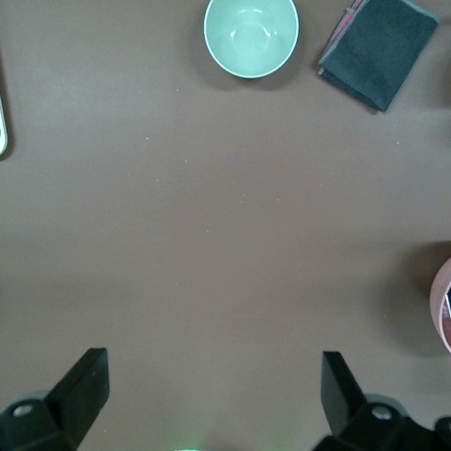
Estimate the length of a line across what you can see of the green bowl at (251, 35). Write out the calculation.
Actual span ≈ 12.2 cm
Opposite edges: (205, 38), (297, 38)
Span in pixels = 297 - 205 = 92 px
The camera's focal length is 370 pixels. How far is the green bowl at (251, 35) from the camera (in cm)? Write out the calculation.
Depth = focal length · actual span / span in pixels = 370 · 12.2 / 92 = 49.1 cm
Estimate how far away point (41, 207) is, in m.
0.563
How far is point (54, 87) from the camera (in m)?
0.526
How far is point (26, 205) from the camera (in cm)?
56.3
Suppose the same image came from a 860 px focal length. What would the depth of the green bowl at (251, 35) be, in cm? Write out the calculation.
Depth = focal length · actual span / span in pixels = 860 · 12.2 / 92 = 114.0 cm
